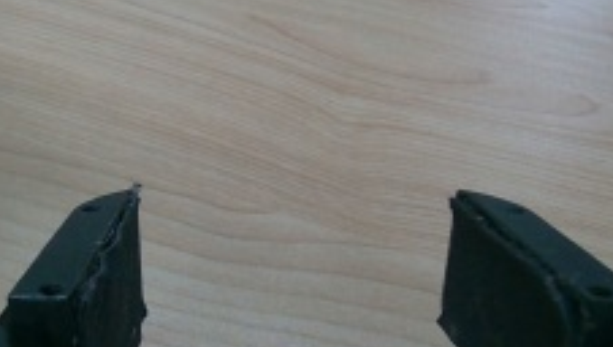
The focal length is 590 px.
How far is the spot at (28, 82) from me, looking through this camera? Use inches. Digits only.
8.0
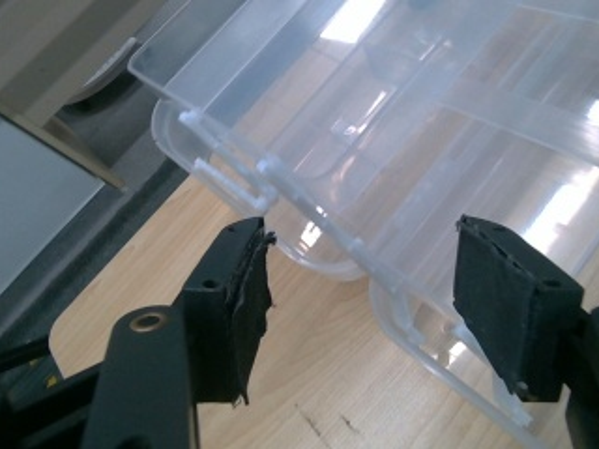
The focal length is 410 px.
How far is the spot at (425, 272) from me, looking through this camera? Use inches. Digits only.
12.2
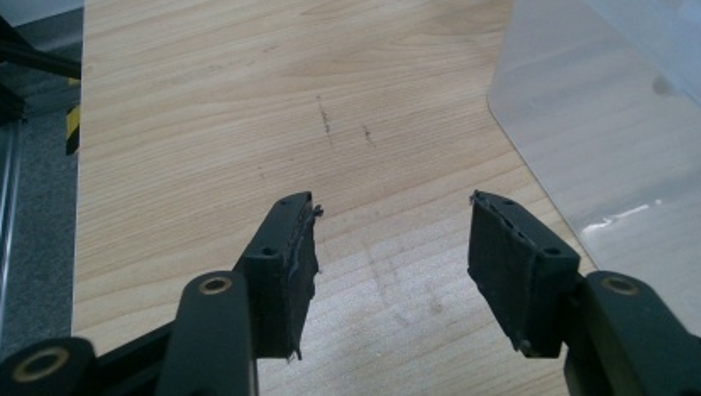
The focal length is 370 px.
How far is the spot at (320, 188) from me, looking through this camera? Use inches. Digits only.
7.9
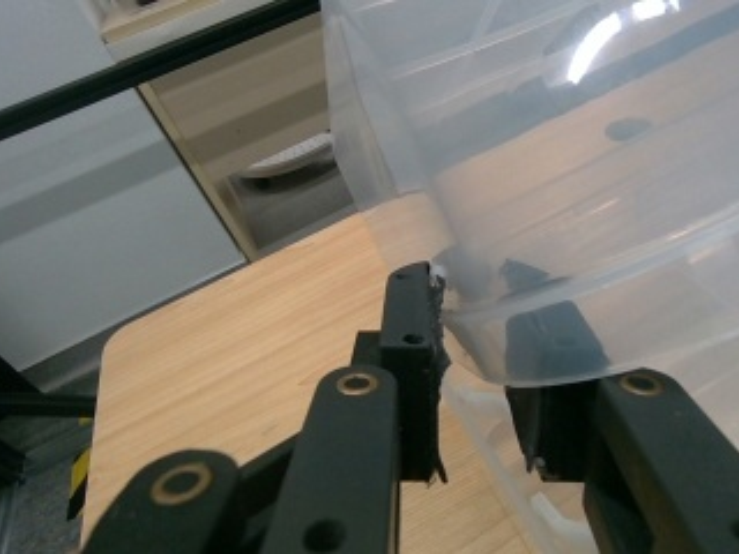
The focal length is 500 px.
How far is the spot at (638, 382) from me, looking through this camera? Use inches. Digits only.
2.8
